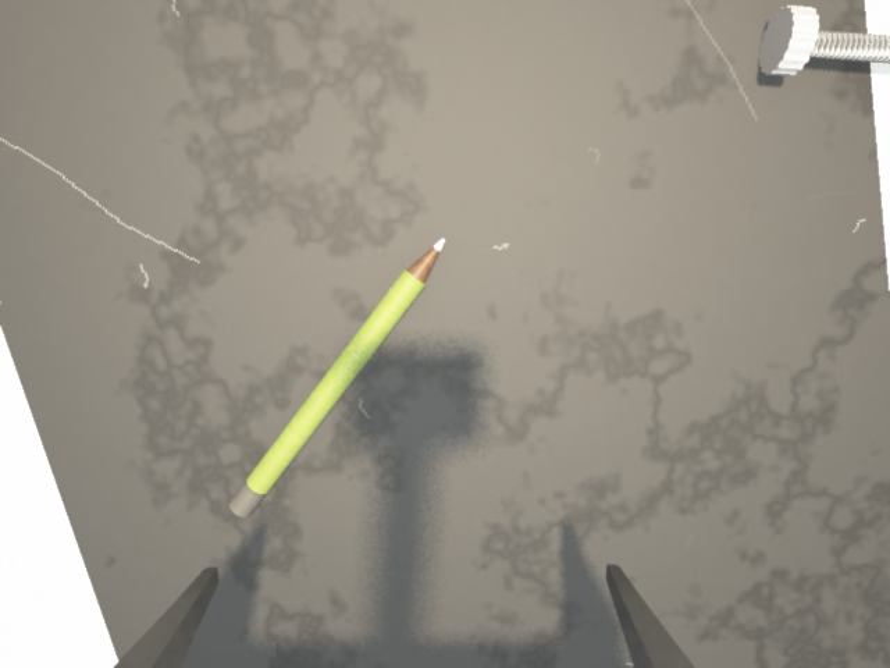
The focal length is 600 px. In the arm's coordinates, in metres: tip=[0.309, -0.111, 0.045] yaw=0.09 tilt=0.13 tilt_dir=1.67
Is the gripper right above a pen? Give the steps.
Pen: at (334, 383)
Spot straight below the gripper: (422, 469)
Error right in the picture: about -0.029 m
Error up in the picture: about 0.036 m
Picture right, in the arm's axes = (cos(yaw), sin(yaw)) = (cos(0.09), sin(0.09)) = (0.996, 0.090)
Picture up, in the arm's axes = (-sin(yaw), cos(yaw)) = (-0.090, 0.996)
Move = error right * picture right + error up * picture up = -0.029 * (0.996, 0.090) + 0.036 * (-0.090, 0.996) = (-0.032, 0.033) m
Goal = tip + move = (0.309, -0.111) + (-0.032, 0.033) = (0.277, -0.078) m
Distance to move = sqrt((-0.032)^2 + 0.033^2) = 0.046 m
Lined up (within 0.02 m)? 0.046 >= 0.02, so no
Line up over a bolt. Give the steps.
Bolt: at (805, 41)
Spot straight below the gripper: (422, 469)
Error right in the picture: about 0.117 m
Error up in the picture: about 0.141 m
Picture right, in the arm's axes = (cos(yaw), sin(yaw)) = (cos(0.09), sin(0.09)) = (0.996, 0.090)
Picture up, in the arm's axes = (-sin(yaw), cos(yaw)) = (-0.090, 0.996)
Move = error right * picture right + error up * picture up = 0.117 * (0.996, 0.090) + 0.141 * (-0.090, 0.996) = (0.104, 0.151) m
Goal = tip + move = (0.309, -0.111) + (0.104, 0.151) = (0.413, 0.040) m
Distance to move = sqrt(0.104^2 + 0.151^2) = 0.183 m
Already lined up (within 0.02 m)? 0.183 >= 0.02, so no
